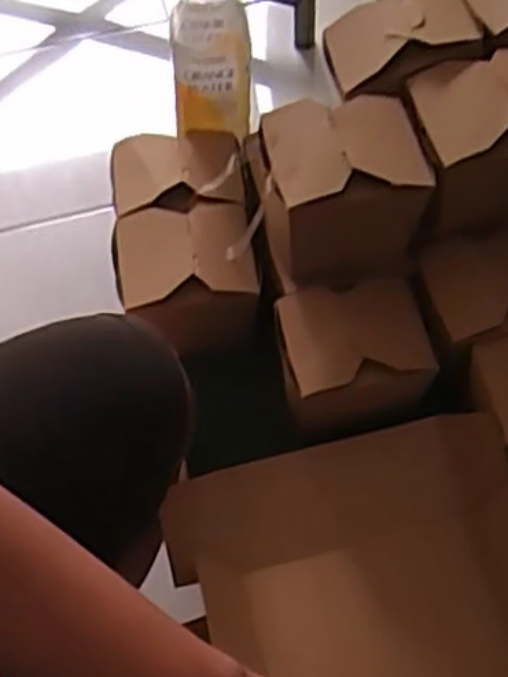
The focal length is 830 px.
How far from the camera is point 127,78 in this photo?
1.797 metres

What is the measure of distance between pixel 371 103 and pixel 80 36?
126.2cm

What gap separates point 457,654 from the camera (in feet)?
1.723

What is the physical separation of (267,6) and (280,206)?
114.3cm

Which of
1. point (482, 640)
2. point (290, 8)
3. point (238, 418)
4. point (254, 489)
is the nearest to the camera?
point (482, 640)

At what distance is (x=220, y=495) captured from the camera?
1.892 ft

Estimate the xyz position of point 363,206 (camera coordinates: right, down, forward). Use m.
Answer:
(0.071, -0.083, 0.549)

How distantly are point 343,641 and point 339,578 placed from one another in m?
0.044

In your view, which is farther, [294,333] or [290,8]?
[290,8]

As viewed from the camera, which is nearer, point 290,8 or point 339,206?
point 339,206

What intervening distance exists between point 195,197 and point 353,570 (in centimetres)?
29.7

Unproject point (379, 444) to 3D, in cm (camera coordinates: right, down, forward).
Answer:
(8.9, 7.5, 58.0)

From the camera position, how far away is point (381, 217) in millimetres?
565

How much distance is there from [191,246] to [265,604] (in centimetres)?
25.9

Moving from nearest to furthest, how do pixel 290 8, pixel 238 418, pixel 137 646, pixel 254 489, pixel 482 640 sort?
pixel 137 646
pixel 482 640
pixel 254 489
pixel 238 418
pixel 290 8

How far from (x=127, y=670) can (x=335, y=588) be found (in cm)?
21.2

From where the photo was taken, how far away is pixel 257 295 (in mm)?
599

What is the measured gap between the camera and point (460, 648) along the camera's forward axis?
52.7 centimetres

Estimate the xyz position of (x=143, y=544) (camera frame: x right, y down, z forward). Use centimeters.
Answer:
(-8.3, 15.4, 60.4)

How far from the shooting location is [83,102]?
185.3 centimetres

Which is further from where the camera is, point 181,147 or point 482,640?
point 181,147

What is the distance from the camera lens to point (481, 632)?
0.528 meters

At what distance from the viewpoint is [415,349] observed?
561 mm
